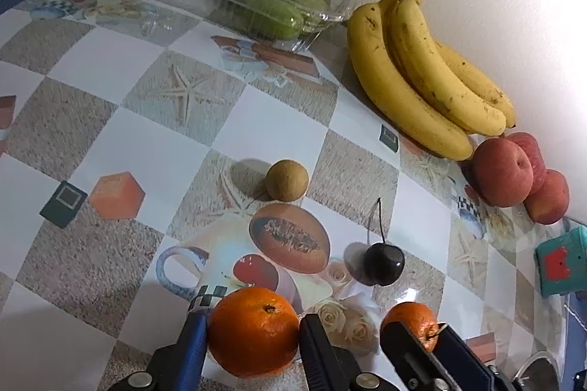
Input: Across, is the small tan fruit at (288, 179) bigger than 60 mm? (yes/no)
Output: no
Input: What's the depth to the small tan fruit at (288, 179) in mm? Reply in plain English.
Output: It's 172 mm away.
